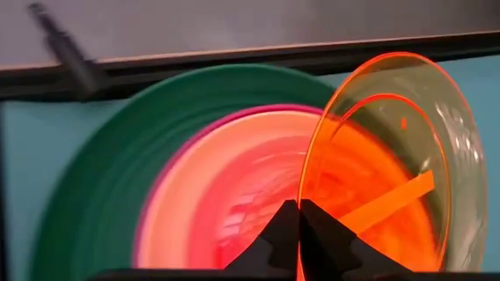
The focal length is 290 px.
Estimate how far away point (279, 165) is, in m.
0.199
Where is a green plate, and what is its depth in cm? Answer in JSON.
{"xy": [85, 239], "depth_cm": 17.2}
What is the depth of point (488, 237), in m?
0.262
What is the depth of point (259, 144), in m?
0.199
